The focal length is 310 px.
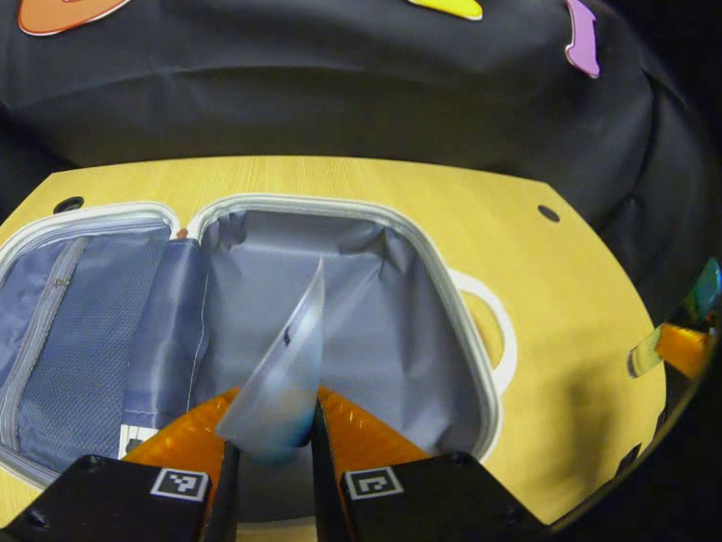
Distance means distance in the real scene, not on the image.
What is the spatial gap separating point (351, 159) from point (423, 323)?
360 mm

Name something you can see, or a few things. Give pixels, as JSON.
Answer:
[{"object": "flat pale blue sachet", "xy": [283, 375]}]

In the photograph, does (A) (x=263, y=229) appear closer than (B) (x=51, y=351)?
No

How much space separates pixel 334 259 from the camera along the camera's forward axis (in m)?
0.30

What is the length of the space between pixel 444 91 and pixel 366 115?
0.14m

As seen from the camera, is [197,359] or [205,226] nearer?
[197,359]

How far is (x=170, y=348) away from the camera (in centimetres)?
13.9

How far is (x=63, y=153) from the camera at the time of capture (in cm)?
29.6

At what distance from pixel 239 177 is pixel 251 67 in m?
0.19

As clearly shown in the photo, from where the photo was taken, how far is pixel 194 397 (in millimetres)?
151

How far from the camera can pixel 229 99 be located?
0.34 meters

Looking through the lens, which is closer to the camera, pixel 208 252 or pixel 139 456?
pixel 139 456

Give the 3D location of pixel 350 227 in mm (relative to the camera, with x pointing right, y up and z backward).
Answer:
(-9, 46, -286)

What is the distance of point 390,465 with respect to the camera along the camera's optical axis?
0.08 meters

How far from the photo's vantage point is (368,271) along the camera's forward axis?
29.9 centimetres

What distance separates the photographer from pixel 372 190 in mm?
434

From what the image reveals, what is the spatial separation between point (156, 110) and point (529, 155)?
69.2 cm

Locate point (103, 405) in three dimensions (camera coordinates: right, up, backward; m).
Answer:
(-0.144, -0.096, -0.116)
